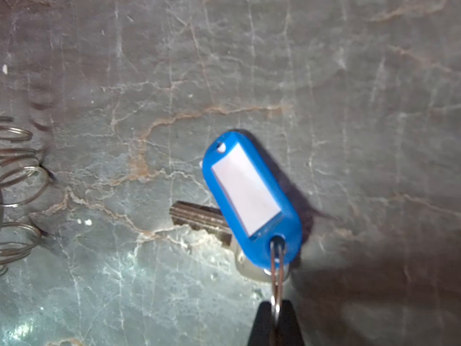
(1) Vertical offset of the metal key @ (195, 219) w.r.t. gripper axis, gripper frame. (in centimeters) Format: JSON Count up as positive.
Solution: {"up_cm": 1.3}
(2) Vertical offset of the blue tag @ (248, 190) w.r.t. gripper axis, gripper frame. (in centimeters) Format: JSON Use signs: + is up.
Solution: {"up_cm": 3.1}
(3) how much left or right till im lined up with the metal key @ (195, 219)
(in centimeters) Format: JSON Positive means right.
Solution: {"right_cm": -3.0}
(4) lateral delta fingertips to the blue tag @ (248, 190)
(in centimeters) Format: JSON Use signs: + is right.
Solution: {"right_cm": -0.8}
(5) With 5 cm more along my pointing direction, would I still be short of the metal key @ (195, 219)? Format: JSON
Solution: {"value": false}
